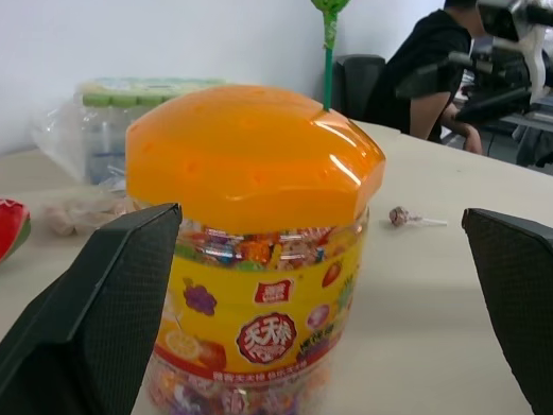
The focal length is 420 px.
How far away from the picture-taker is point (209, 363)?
0.688 feet

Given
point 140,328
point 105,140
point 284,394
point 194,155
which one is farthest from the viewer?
point 105,140

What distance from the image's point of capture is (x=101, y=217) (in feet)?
1.482

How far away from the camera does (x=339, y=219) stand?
0.184m

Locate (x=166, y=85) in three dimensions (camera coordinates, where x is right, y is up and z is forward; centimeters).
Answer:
(-16.8, 18.7, 63.8)

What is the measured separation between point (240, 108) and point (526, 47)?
287 millimetres

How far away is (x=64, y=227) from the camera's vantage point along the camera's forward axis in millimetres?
444

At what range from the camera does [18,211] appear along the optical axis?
381 mm

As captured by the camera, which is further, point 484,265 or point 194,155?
point 194,155

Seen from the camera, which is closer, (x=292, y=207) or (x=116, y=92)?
(x=292, y=207)

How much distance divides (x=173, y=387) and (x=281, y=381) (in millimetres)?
61

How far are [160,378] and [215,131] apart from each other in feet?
0.479

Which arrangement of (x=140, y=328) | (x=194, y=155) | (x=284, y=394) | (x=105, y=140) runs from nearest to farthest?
(x=140, y=328) → (x=194, y=155) → (x=284, y=394) → (x=105, y=140)

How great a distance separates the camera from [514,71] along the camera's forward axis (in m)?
0.353

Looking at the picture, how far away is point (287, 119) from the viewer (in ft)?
0.643

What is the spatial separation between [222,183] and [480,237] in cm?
10.1

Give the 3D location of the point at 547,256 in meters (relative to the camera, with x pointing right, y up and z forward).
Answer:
(0.046, -0.008, 0.069)

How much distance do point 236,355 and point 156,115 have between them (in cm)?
12.1

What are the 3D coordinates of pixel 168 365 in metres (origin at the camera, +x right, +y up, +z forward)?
(-0.057, -0.083, 0.224)

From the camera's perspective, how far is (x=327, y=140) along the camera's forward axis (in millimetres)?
194

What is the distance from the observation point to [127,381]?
0.073m
